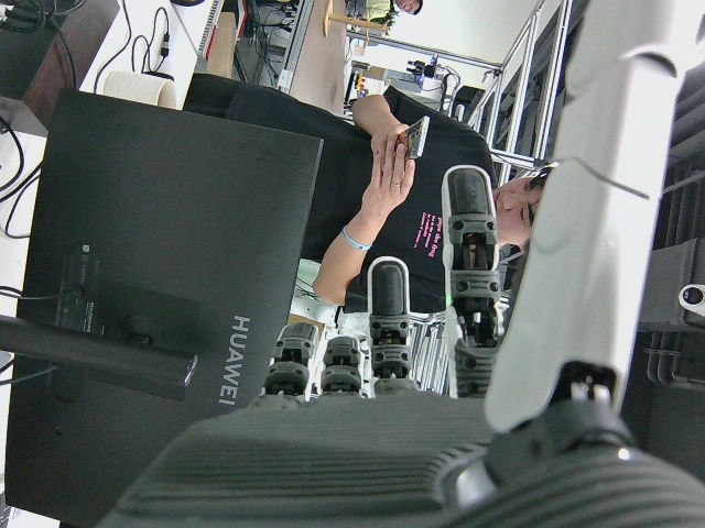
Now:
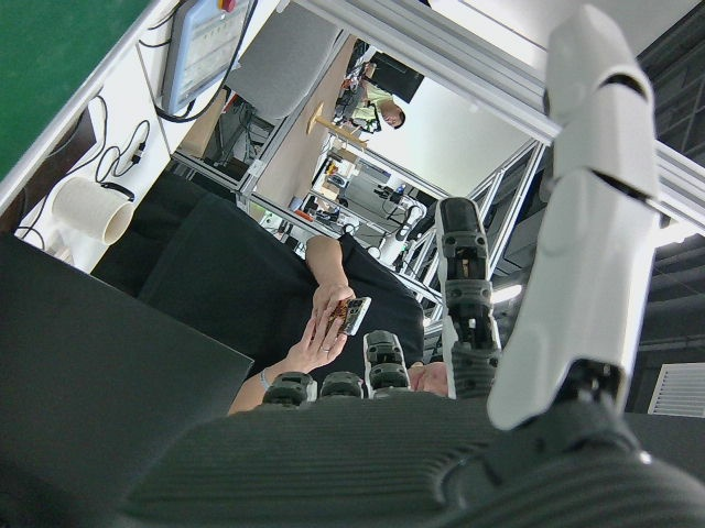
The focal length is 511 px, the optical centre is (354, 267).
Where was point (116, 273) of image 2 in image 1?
hidden
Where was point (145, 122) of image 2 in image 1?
[162, 10]
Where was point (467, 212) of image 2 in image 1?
moved
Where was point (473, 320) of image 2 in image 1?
moved
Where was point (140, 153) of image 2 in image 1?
[167, 45]
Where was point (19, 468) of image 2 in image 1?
[145, 287]
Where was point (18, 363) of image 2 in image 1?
[114, 197]
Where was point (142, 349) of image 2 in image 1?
[217, 153]
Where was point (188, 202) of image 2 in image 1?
[227, 92]
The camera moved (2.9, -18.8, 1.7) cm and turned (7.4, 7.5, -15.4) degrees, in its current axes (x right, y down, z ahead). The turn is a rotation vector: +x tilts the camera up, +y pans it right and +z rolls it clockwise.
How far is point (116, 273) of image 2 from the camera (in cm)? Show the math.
In image 1: hidden, so can't triangulate
Estimated depth: about 107.2 cm
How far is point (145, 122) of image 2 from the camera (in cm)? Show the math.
In image 1: (162, 10)
Lens distortion: small
With the camera's turn undone = (162, 10) rotated by (-7.4, -7.5, 15.4) degrees = (164, 28)
Parallax in y = 28 - 122 = -94 px
Pixels from centre = 28 - 267 = -239 px
Depth = (focal length * move down - pixels from centre * move ahead) / parallax = (511 * (-18.8) - (-239) * 1.7) / (-94) = (-9606.8 - (-406.3)) / (-94) = -9200.5 / (-94) = 97.9 cm
